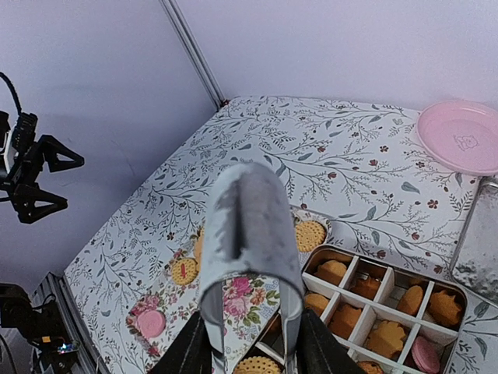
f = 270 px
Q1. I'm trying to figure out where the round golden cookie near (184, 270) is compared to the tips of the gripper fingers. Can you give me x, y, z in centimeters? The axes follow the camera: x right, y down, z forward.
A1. -10.3, 7.9, 29.5

